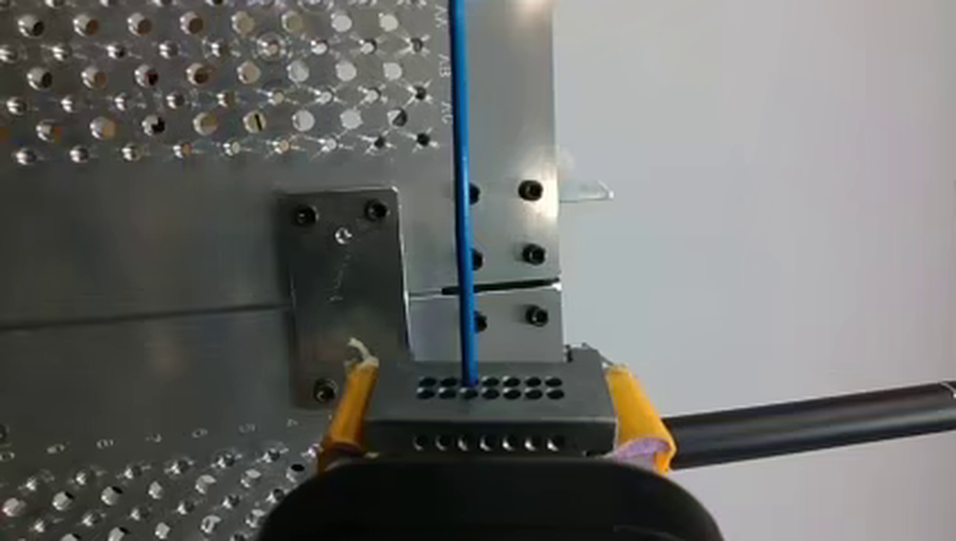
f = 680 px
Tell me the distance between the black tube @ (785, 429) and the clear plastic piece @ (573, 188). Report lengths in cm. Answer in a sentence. From the black tube @ (785, 429) to the clear plastic piece @ (573, 188) it is 19.8 cm.
